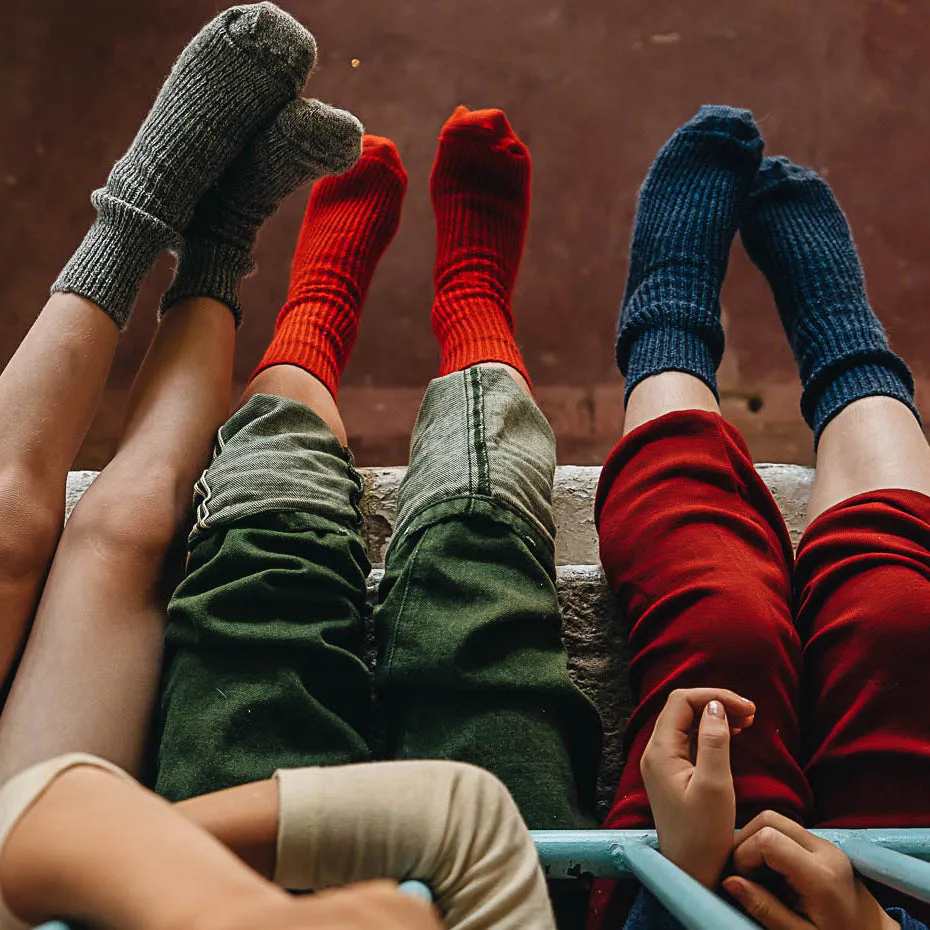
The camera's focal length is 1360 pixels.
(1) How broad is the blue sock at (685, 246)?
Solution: I'd estimate 78 millimetres.
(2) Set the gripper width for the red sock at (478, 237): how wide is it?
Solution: I'd say 71 millimetres.
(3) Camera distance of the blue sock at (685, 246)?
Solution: Maybe 1061 millimetres.
